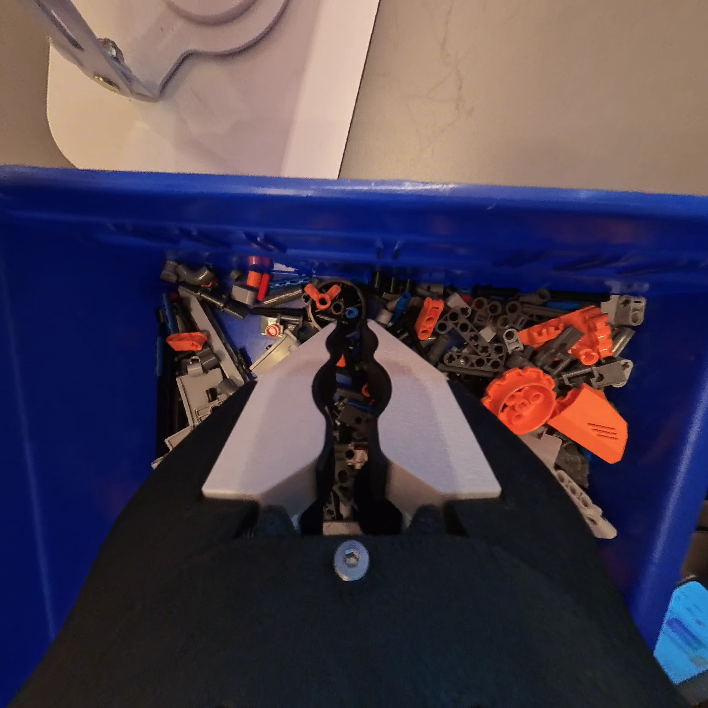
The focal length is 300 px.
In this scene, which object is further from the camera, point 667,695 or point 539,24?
point 539,24

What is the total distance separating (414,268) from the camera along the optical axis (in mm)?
133

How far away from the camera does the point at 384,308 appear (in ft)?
0.531

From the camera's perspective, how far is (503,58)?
0.491ft

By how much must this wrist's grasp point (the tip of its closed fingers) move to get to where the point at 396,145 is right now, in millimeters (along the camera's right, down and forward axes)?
(23, -97, 9)

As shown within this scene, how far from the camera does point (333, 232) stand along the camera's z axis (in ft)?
0.315

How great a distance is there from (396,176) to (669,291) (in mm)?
141

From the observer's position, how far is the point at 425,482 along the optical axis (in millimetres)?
65

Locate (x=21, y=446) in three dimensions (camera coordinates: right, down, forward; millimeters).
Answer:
(-133, 37, 118)

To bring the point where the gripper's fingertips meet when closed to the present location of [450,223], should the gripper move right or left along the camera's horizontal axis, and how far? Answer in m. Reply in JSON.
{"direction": "right", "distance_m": 0.026}

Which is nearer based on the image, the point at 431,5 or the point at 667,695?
the point at 667,695

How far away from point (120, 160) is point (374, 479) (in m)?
0.219

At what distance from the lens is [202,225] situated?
9.9cm

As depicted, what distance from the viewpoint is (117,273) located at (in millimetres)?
148

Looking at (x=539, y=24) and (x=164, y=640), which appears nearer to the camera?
(x=164, y=640)

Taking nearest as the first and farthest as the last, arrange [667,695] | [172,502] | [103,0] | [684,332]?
[667,695]
[172,502]
[684,332]
[103,0]

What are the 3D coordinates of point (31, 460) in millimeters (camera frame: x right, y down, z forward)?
(-132, 44, 122)

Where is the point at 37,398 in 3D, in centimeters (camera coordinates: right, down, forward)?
(-13.0, 1.8, 12.2)

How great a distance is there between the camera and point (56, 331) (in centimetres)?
12.6

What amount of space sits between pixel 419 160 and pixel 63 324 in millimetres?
188

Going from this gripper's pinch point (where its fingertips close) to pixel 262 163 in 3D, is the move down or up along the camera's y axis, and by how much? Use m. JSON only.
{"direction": "up", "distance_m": 0.090}

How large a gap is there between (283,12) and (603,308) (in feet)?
0.733

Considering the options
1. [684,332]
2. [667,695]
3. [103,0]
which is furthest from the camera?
[103,0]

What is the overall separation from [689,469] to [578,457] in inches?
1.58

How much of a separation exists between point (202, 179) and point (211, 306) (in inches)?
4.79

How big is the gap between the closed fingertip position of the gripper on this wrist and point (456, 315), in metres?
0.055

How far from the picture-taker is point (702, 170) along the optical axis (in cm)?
15.1
